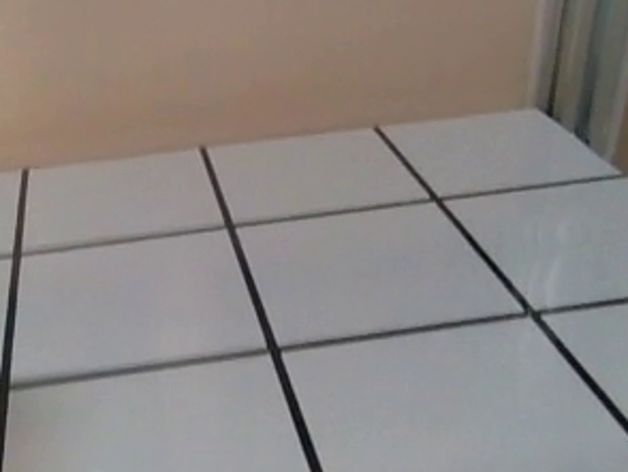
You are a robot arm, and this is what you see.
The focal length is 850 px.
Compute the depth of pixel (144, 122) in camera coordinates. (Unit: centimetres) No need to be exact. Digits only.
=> 50
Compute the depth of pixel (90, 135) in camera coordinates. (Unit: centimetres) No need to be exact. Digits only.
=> 49
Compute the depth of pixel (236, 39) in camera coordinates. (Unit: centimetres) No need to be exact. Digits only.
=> 50
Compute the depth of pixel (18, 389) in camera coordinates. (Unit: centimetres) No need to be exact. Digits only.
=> 29
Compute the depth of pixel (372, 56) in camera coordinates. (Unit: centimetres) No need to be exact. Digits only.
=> 52
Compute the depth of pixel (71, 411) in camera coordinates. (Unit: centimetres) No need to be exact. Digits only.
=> 28
